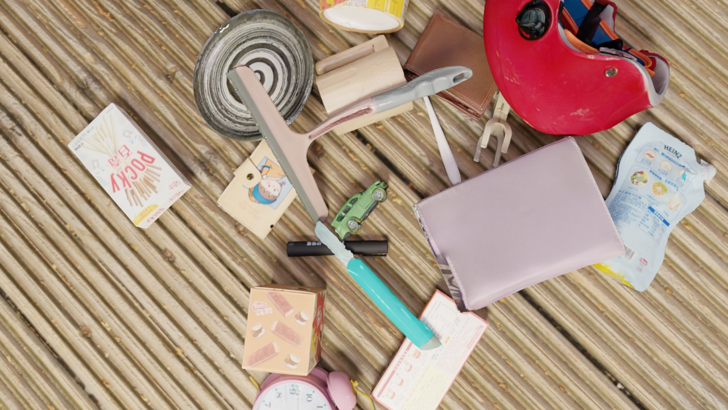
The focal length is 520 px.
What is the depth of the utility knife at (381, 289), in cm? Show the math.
Edge pixels: (314, 228), (433, 348)
True size across the view: about 21.0 cm
Apparent size = sqrt((433 - 314)^2 + (348 - 228)^2) = 169 px
Distance from the camera = focal length * true size / apparent size = 520 * 21.0 / 169 = 64.6 cm
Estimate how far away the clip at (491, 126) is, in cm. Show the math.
Edge pixels: (503, 96), (475, 162)
True size across the view: about 8.9 cm
Apparent size = sqrt((503 - 475)^2 + (162 - 96)^2) = 72 px
Distance from the camera = focal length * true size / apparent size = 520 * 8.9 / 72 = 64.3 cm
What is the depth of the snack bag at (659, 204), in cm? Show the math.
Edge pixels: (684, 142), (603, 272)
True size across the view: about 18.7 cm
Apparent size = sqrt((684 - 603)^2 + (272 - 142)^2) = 153 px
Distance from the camera = focal length * true size / apparent size = 520 * 18.7 / 153 = 63.6 cm
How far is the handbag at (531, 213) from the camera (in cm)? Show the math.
Edge pixels: (437, 263), (600, 193)
True size across the view: about 20.9 cm
Apparent size = sqrt((600 - 437)^2 + (263 - 193)^2) = 177 px
Distance from the camera = focal length * true size / apparent size = 520 * 20.9 / 177 = 61.4 cm
